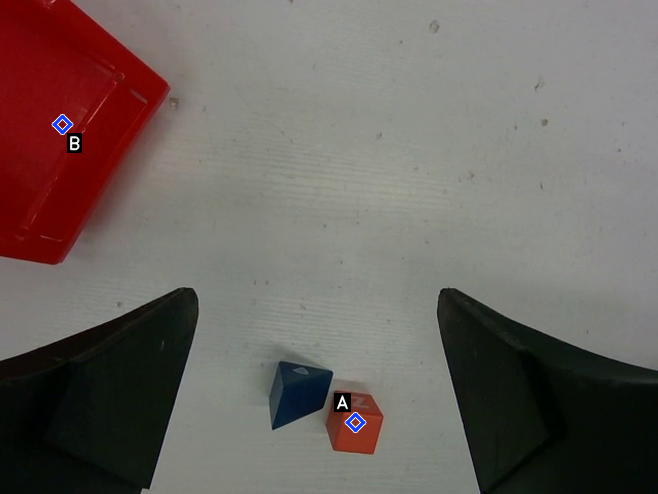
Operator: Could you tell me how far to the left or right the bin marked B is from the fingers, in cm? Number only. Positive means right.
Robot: -15.1
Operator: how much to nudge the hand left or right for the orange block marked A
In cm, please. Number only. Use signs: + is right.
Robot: 2.1
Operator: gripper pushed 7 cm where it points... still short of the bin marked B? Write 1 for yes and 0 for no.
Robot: 1
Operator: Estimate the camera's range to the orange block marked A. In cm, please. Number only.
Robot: 26.6
